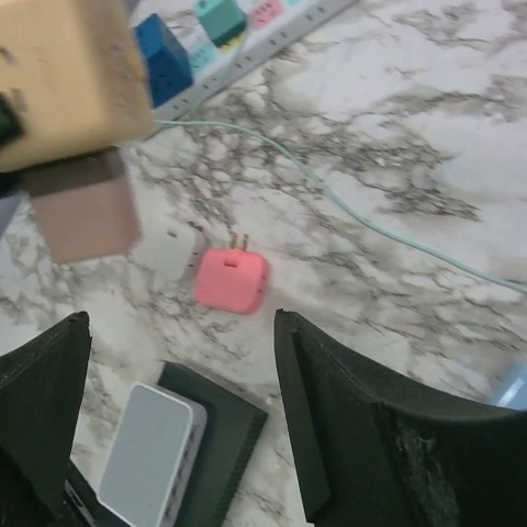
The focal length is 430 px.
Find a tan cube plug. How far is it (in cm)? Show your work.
Location: (81, 194)
Edge pixels: (37, 220), (132, 197)
Apparent span = √((132 − 37)² + (220 − 197)²) = 98 px
Real span ≈ 4.2 cm
Depth = focal length × real span / apparent span = 430 × 4.2 / 98 = 18.4 cm
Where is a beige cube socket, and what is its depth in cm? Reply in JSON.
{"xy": [64, 60], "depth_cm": 13.9}
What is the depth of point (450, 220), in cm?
32.1
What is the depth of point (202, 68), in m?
0.47
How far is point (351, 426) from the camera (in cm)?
7.5
